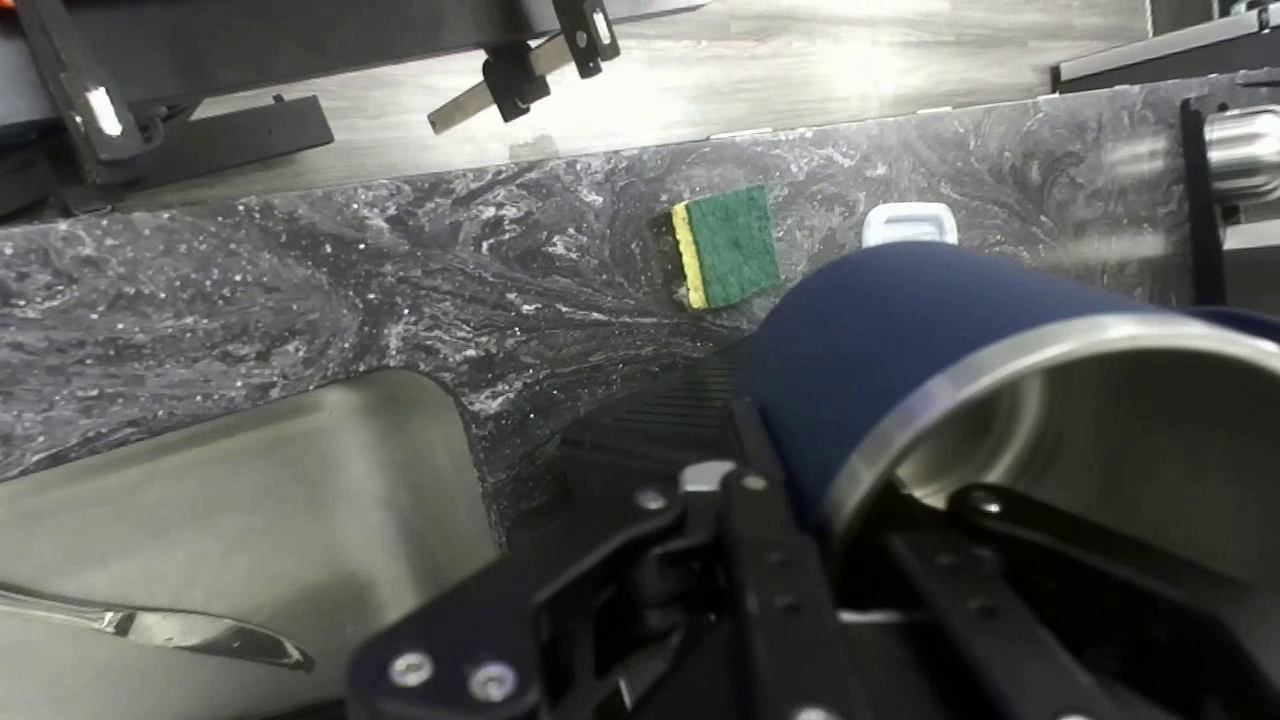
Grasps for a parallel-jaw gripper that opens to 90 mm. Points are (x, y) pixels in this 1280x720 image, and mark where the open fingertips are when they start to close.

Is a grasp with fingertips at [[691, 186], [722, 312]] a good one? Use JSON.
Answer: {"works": true}

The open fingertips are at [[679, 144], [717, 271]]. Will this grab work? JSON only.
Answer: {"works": false, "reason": "finger_hits_object"}

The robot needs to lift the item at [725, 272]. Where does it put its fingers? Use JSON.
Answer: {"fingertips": [[701, 184], [735, 307]]}

